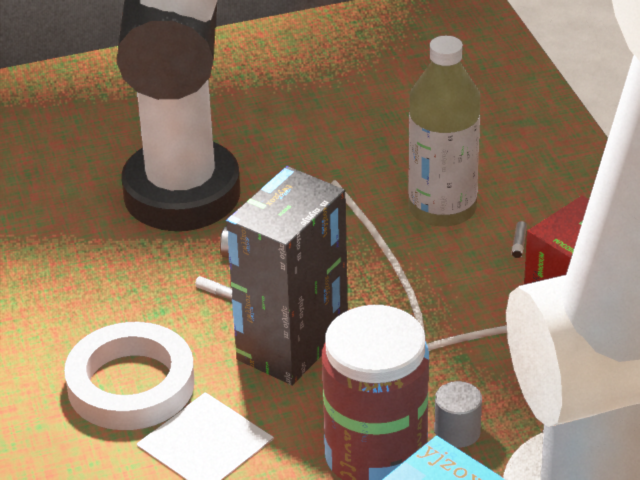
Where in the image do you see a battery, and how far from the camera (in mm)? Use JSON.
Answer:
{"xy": [519, 239], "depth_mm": 1834}

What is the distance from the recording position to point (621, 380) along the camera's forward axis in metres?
1.409

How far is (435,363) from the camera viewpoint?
1.720 metres

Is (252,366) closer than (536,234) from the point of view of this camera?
No

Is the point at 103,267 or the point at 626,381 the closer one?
the point at 626,381

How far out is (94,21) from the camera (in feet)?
6.870

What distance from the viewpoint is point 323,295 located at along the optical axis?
1.690 meters

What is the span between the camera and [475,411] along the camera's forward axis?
1.618m

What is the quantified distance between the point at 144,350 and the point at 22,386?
11.3 cm

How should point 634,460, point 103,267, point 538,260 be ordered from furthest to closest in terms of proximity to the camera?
point 103,267
point 538,260
point 634,460

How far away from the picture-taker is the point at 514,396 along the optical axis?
168.6 cm

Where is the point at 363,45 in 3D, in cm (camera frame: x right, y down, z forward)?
(4.8, -21.4, 211.2)

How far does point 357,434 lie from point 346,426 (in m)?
0.011

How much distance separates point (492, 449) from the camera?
64.45 inches

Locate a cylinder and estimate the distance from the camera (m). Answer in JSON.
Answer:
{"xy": [458, 413], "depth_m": 1.612}

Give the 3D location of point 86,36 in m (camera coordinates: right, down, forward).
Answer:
(-0.256, -0.223, 2.103)

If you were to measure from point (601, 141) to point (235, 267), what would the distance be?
0.495m

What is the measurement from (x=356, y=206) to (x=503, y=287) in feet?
0.590

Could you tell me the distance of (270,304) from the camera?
165.4cm
